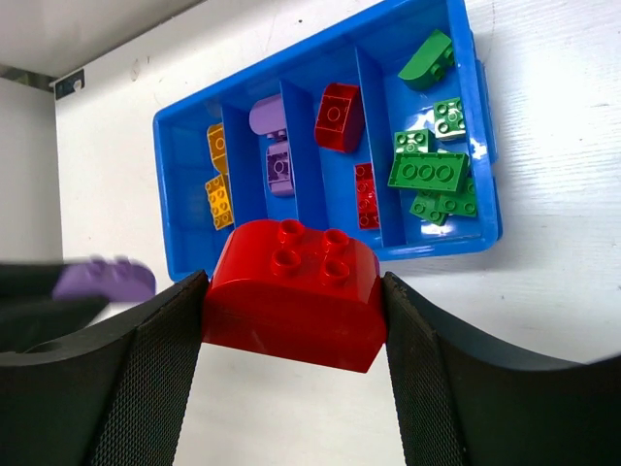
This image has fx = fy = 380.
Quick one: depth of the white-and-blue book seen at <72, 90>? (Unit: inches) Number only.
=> No white-and-blue book in view.
Camera-to-point at <119, 448> range? (Unit: inches) Number only.
=> 3.2
What's the difference between how far the point at <114, 98> is and how far the large red lego seen at <291, 291> is from the camera? (Unit: inches) Number only.
=> 20.2
which is nearer, the point at <288, 367> or the point at <404, 390>
=> point at <404, 390>
Depth estimate for the tray seen at <338, 198>, please. (Unit: inches) Number only.
=> 15.9
